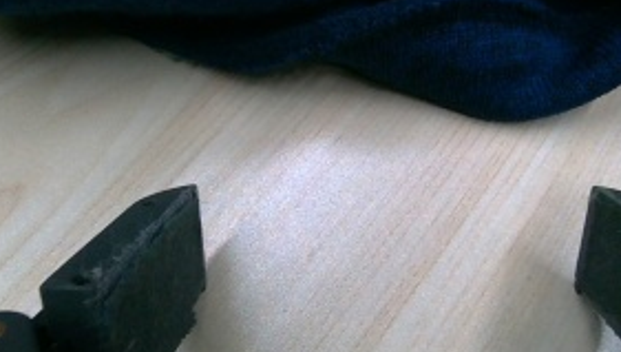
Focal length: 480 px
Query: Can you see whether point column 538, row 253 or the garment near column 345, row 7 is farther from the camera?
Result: The garment near column 345, row 7 is deeper.
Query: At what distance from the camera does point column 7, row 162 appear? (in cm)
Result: Roughly 12.1cm.
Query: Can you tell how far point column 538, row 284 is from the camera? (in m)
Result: Approximately 0.098m.
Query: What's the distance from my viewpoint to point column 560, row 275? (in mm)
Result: About 99mm.
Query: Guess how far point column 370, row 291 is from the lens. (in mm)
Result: Around 100mm.
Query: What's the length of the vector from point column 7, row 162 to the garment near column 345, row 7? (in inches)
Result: 3.6in or so.
